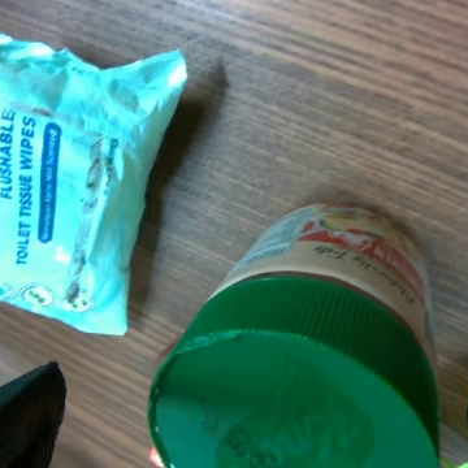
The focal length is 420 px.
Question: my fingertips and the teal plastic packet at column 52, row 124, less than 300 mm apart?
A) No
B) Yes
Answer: B

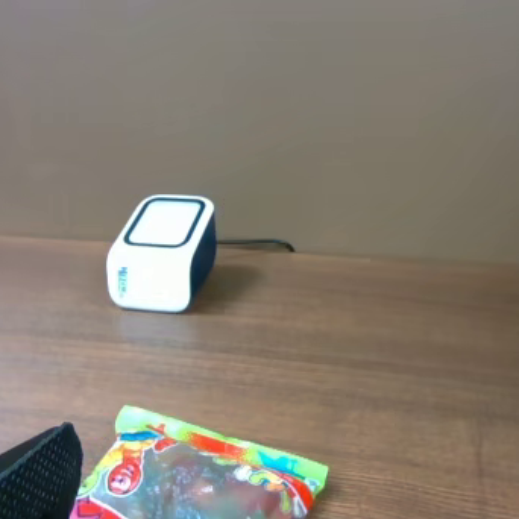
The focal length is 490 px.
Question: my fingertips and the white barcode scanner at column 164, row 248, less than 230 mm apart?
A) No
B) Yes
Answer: A

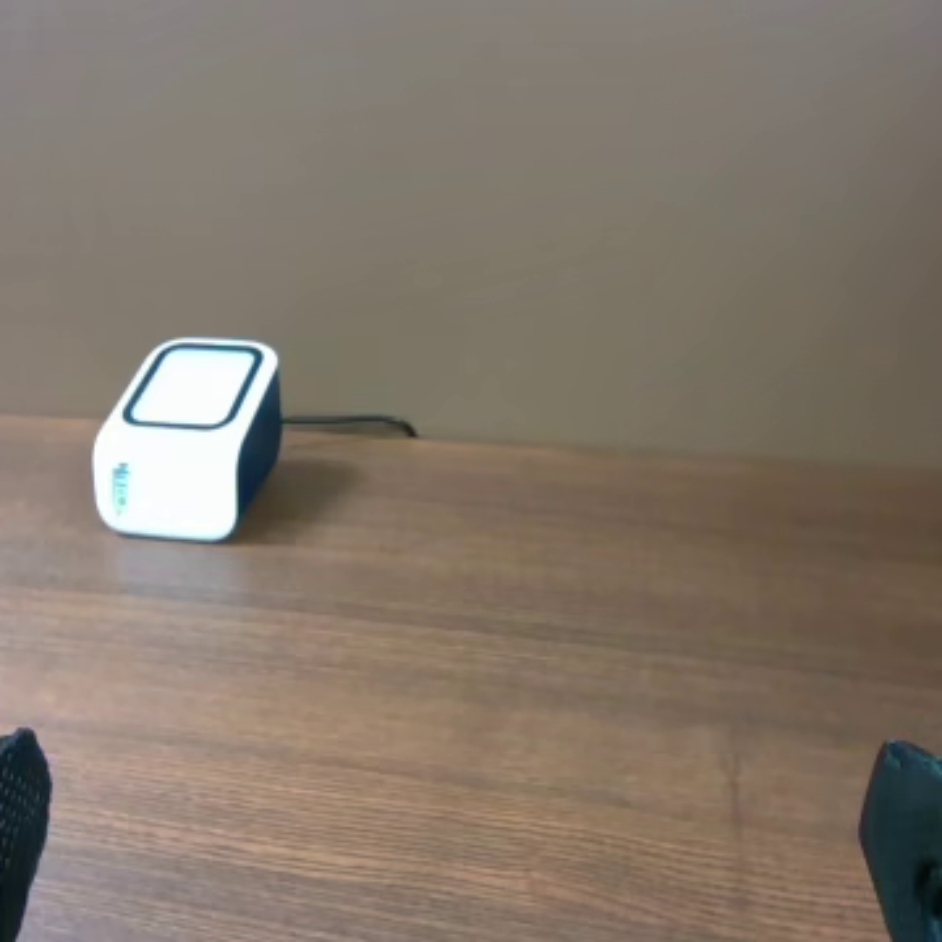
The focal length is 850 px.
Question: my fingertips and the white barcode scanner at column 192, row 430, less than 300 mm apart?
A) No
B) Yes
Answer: A

